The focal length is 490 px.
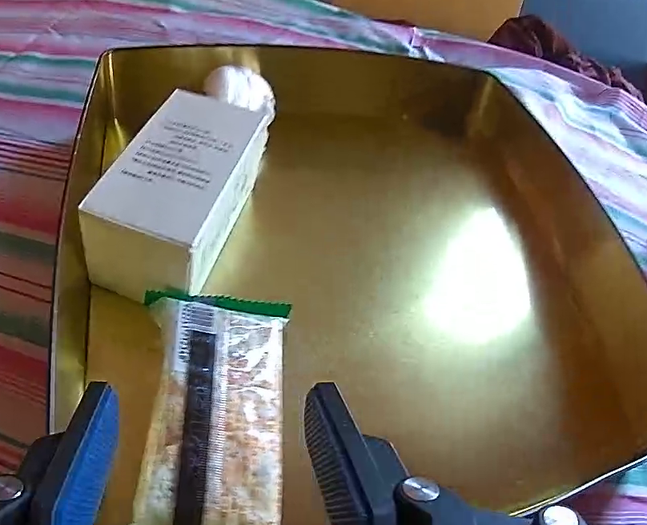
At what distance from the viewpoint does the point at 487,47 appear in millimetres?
553

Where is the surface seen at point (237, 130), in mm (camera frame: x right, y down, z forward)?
(-39, -62, 224)

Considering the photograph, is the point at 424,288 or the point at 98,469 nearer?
the point at 98,469

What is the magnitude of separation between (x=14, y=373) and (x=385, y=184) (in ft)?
0.771

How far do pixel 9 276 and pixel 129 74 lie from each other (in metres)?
0.143

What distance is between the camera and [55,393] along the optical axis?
129mm

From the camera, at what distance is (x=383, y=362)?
0.745 ft

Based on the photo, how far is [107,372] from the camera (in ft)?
0.613

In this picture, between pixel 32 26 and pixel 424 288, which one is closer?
pixel 424 288

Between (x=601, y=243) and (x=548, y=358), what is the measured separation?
0.074m

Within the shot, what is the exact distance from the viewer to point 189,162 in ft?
0.664

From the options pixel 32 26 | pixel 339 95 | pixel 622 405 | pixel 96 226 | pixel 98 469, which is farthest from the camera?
pixel 32 26

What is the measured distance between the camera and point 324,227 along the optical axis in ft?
0.888

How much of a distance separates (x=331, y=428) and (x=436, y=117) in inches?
12.13

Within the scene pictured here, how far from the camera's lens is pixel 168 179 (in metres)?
0.193

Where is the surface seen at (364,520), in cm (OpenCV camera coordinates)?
(0.9, 4.2, 7.3)

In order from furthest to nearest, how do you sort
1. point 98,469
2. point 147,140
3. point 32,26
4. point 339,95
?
point 32,26 → point 339,95 → point 147,140 → point 98,469

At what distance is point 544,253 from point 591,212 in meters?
0.046

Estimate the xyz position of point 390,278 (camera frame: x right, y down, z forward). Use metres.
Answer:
(0.036, 0.008, 0.260)

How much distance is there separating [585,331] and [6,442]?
0.308m

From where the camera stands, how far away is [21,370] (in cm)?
18.0

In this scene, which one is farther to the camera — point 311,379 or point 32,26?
point 32,26

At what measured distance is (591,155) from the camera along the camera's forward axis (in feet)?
1.388
